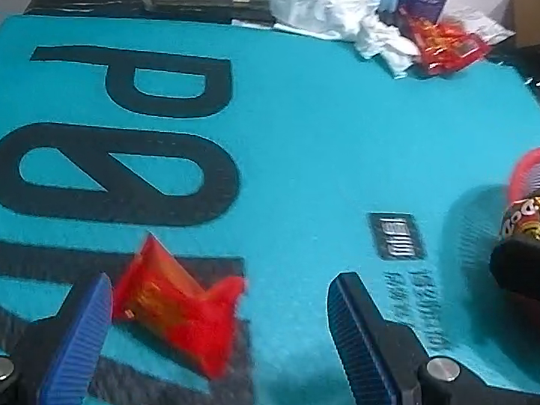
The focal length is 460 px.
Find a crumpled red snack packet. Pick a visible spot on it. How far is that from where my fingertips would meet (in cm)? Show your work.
Where the fingertips would meet: pixel (214, 280), depth ≈ 13.1 cm
Crumpled red snack packet: pixel (182, 306), depth ≈ 21.0 cm
Forward = object depth - fingertip depth = 21.0 - 13.1 = 7.9 cm
Right of the fingertips ≈ -1.5 cm
Down from the fingertips ≈ 3.4 cm
Distance = √(forward² + right² + down²) = √(7.9² + (-1.5)² + 3.4²) = 8.7 cm
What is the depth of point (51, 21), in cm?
41.4
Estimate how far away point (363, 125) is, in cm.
36.8
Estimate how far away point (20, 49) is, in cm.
37.7
